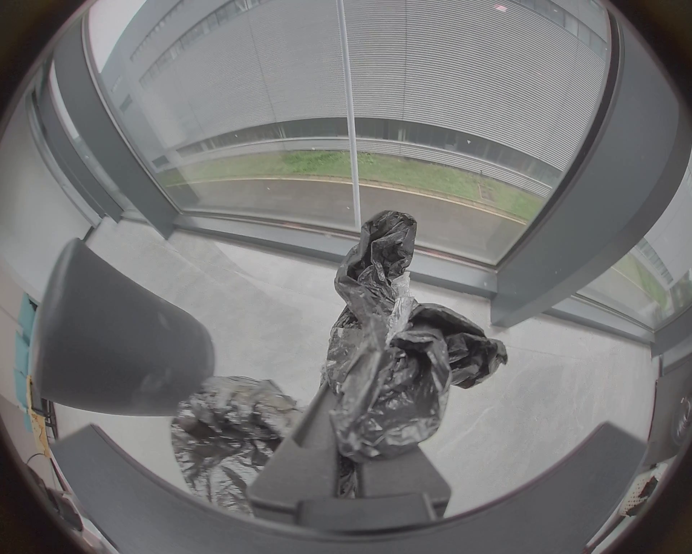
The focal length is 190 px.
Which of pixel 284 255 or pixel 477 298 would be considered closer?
pixel 477 298

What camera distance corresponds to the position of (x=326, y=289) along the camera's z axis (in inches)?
19.12

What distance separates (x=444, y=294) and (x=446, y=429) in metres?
0.33

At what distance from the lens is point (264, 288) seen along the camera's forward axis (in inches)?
20.65

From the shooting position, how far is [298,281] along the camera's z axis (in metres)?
0.51

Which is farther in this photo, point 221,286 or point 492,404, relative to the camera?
point 221,286

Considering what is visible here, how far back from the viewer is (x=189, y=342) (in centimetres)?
32.3

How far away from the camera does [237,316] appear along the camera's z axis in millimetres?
504

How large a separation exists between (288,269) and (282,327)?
16.6 centimetres

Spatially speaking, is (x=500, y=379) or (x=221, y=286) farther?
(x=221, y=286)

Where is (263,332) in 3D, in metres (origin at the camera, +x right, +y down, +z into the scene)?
(-0.222, 0.147, 0.474)

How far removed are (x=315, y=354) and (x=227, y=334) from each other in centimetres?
28.6

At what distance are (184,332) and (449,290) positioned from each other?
616 millimetres

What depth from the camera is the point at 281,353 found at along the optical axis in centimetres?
44.3

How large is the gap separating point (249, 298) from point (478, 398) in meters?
0.67

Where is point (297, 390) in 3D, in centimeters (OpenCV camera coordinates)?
(-11.4, 26.8, 39.9)

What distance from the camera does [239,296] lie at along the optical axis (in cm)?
53.0

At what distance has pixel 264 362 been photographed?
441mm

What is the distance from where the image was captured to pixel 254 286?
20.99 inches

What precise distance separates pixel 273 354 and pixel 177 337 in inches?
9.16

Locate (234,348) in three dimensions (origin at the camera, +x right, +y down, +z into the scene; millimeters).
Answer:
(-316, 201, 468)
